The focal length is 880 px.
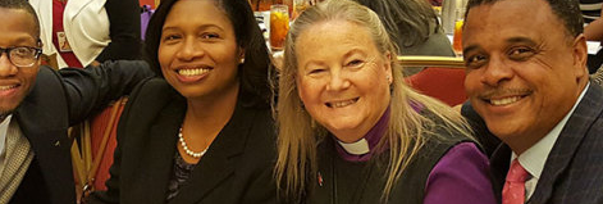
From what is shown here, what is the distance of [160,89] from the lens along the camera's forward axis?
7.55 feet

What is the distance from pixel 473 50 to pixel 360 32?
261 mm

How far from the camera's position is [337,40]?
180cm

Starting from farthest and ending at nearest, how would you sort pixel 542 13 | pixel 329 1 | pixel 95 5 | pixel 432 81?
1. pixel 95 5
2. pixel 432 81
3. pixel 329 1
4. pixel 542 13

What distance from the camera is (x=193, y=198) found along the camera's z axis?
207cm

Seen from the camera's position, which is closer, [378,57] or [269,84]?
[378,57]

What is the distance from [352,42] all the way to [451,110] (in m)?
0.29

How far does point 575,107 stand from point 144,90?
117 cm

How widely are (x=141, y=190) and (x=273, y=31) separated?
6.76 feet

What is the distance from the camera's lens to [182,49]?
210 centimetres

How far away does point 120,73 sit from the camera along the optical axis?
2.59 meters

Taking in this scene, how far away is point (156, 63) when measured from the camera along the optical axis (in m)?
2.23

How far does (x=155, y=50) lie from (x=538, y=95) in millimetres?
1010

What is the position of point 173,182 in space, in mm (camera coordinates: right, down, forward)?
(-320, 202, 2178)

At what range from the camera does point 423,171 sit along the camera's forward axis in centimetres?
176

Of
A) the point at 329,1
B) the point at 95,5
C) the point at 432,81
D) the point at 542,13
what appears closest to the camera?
the point at 542,13

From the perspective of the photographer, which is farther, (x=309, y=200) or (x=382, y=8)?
(x=382, y=8)

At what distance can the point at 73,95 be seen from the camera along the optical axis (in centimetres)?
242

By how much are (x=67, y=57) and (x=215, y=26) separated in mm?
2122

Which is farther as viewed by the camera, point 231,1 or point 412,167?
point 231,1

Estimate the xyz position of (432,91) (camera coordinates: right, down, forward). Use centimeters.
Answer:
(44, -3, 297)

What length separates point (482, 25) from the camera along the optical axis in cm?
163

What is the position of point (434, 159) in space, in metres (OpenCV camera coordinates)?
(0.26, 0.11, 1.75)
